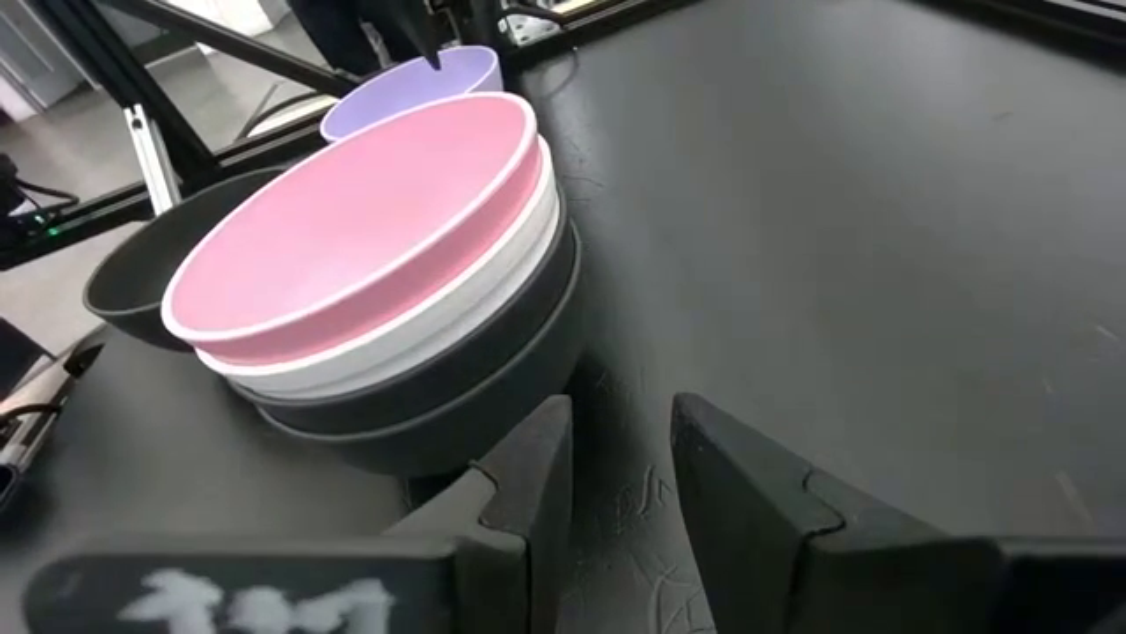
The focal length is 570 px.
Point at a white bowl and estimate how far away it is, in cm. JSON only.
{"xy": [389, 351], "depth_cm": 16.7}
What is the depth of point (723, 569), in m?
0.08
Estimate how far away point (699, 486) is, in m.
0.09
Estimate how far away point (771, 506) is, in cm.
6.4
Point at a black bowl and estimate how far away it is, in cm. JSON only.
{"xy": [127, 284], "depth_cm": 36.9}
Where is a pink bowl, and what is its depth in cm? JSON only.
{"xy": [354, 236], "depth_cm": 27.4}
